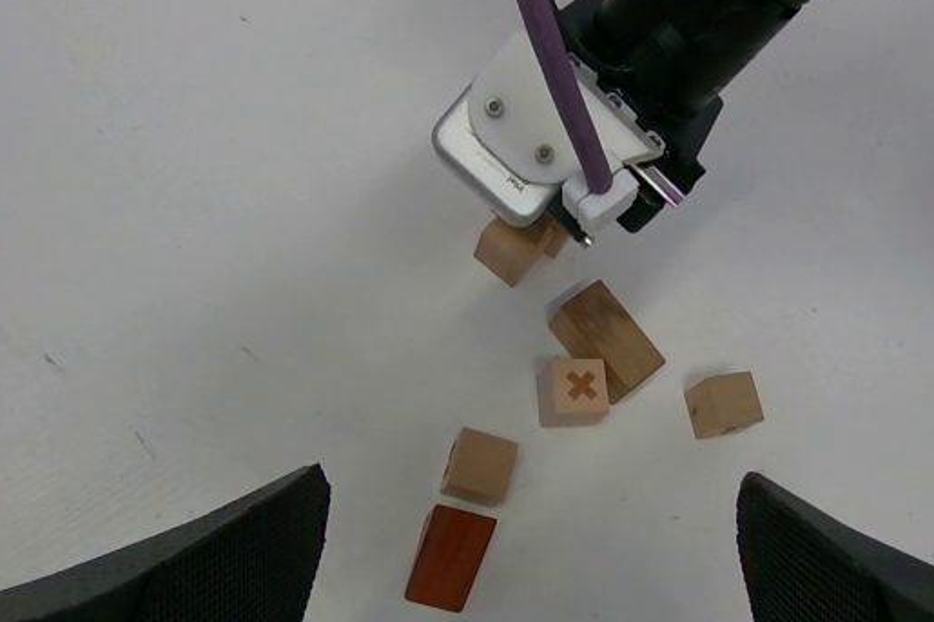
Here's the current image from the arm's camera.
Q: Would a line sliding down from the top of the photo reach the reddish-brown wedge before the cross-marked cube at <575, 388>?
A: no
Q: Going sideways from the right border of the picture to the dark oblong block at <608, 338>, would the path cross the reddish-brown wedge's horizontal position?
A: no
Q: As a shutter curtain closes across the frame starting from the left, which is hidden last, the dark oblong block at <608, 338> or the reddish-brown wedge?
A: the dark oblong block
